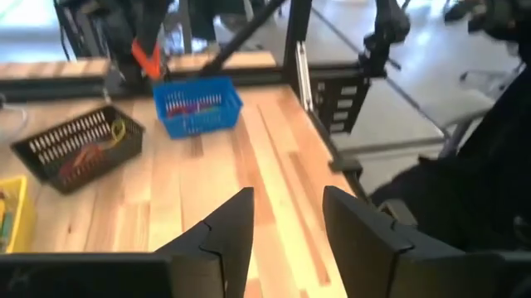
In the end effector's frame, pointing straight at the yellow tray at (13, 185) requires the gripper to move down.
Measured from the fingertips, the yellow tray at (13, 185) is 41.1 centimetres away.
